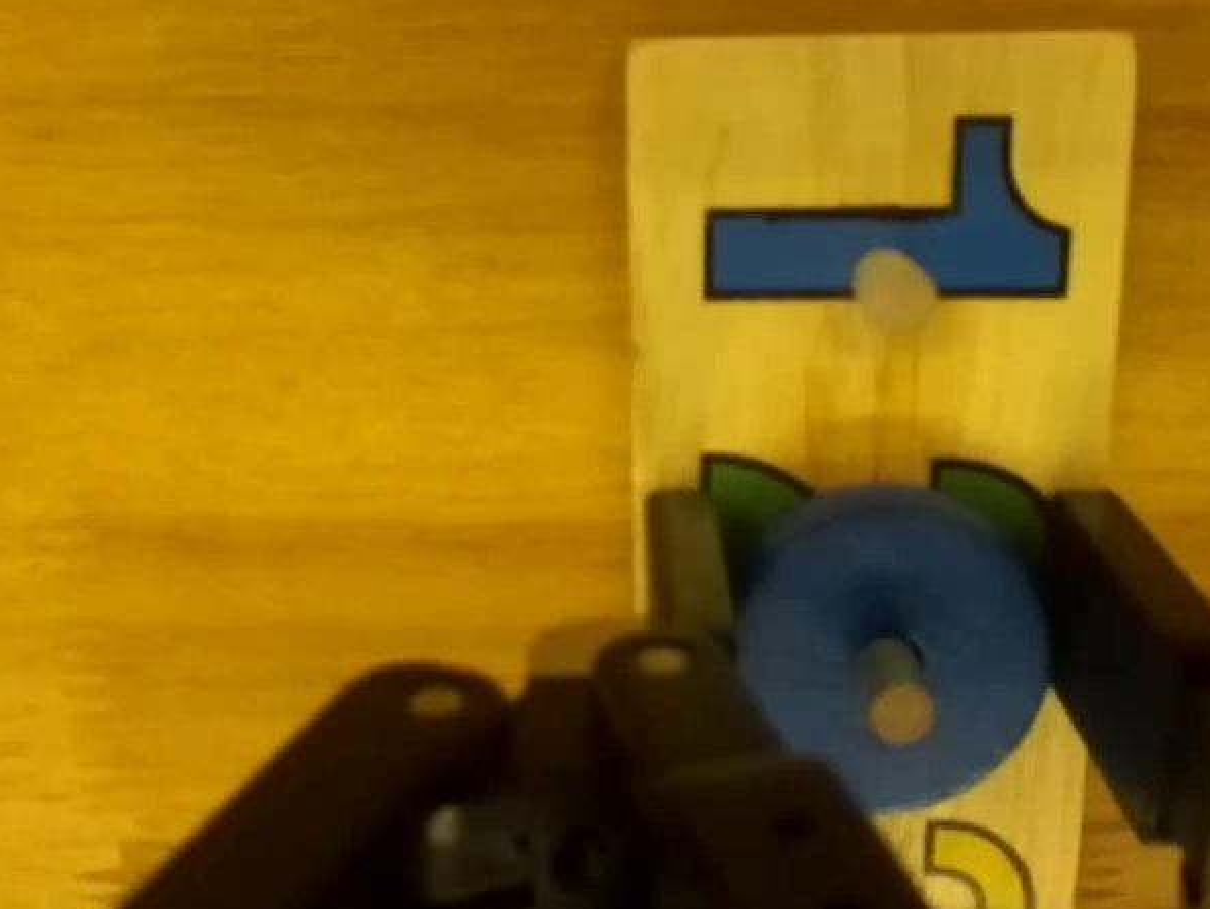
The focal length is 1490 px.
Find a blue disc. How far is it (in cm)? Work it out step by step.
Pixel: (823, 634)
Edge pixels: (774, 531), (1014, 749)
Span in the image = √((1014 − 774)² + (749 − 531)²) = 324 px
Real span ≈ 3.4 cm
Depth = focal length × real span / span in the image = 1490 × 3.4 / 324 = 15.6 cm
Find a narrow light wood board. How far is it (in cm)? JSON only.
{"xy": [754, 390], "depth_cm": 16.5}
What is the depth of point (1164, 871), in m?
0.19
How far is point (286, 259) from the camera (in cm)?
17.2
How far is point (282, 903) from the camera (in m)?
0.09
